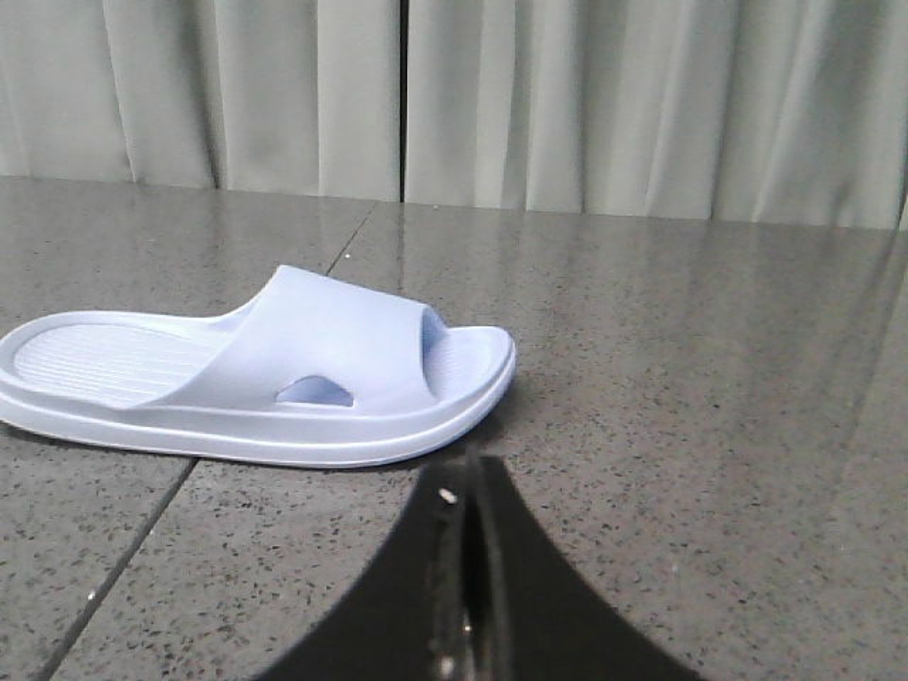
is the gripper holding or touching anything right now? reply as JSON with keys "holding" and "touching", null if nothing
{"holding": null, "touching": null}
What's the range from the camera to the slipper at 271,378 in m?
Around 0.282 metres.
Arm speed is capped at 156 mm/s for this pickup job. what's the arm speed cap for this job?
The arm speed cap is 156 mm/s.
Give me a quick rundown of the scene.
A white slide-style slipper sits on a speckled, glossy grey-brown floor, left of center. Pale grey curtains hang across the back, and the dark gripper tips poke in at the bottom of the frame.
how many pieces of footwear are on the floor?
There is one.
